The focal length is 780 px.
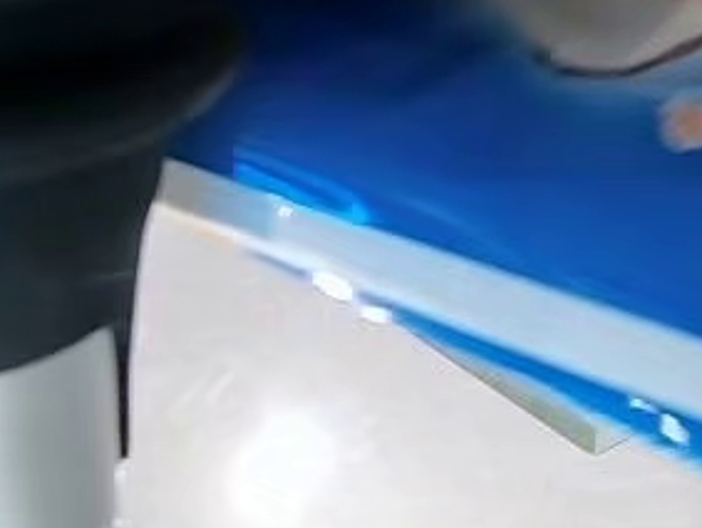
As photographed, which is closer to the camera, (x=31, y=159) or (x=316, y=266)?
(x=31, y=159)

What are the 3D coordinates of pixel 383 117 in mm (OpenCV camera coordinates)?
(4, -17, 91)

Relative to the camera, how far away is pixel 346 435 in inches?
35.81

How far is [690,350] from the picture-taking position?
0.247 feet

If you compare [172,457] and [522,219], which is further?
[172,457]

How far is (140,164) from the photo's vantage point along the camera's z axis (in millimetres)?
68

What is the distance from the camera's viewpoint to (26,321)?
0.224ft

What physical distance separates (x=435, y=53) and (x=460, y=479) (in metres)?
0.85

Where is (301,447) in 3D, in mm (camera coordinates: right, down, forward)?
(-57, 217, 956)

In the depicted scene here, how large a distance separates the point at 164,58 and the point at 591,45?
54mm

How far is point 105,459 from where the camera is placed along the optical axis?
0.08 m

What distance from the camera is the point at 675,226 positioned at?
0.08m

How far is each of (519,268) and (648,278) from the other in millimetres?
13

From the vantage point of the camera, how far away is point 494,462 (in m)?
0.85

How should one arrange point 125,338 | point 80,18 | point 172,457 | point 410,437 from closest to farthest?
1. point 80,18
2. point 125,338
3. point 410,437
4. point 172,457

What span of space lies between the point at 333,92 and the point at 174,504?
116.4 cm

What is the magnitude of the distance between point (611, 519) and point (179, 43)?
893 mm

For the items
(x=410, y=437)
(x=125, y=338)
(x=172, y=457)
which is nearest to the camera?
(x=125, y=338)

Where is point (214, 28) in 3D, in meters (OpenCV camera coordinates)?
(-0.011, -0.020, 0.067)

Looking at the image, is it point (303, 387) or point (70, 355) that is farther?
point (303, 387)

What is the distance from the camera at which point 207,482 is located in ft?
3.58

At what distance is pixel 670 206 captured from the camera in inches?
3.18

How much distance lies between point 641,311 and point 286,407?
853 mm
